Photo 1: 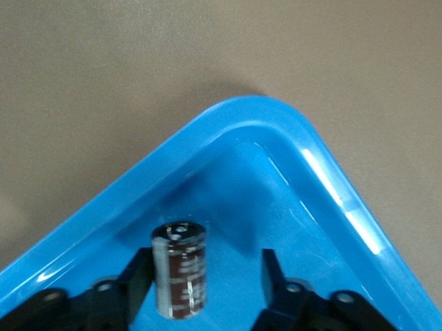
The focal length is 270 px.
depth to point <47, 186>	15.9 centimetres
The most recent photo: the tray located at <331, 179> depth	12.6 centimetres
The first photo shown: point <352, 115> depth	15.0 centimetres
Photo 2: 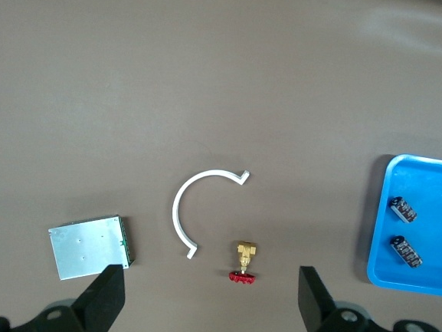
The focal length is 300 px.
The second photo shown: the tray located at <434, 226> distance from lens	58.3 centimetres
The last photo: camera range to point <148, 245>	58.4 centimetres
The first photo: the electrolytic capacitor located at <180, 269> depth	13.6 centimetres
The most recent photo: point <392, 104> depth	57.4 centimetres
